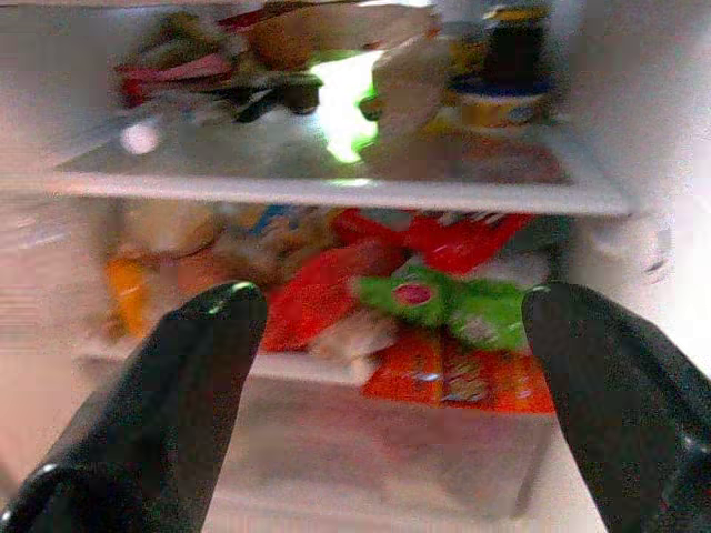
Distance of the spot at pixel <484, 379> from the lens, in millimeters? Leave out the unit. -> 436
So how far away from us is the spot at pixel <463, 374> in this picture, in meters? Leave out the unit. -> 0.441
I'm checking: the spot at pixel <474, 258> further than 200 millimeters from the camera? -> Yes
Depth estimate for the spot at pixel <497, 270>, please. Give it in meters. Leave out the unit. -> 0.421
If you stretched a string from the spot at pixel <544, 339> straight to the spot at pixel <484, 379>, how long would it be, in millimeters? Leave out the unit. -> 366
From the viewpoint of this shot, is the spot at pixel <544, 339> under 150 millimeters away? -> Yes
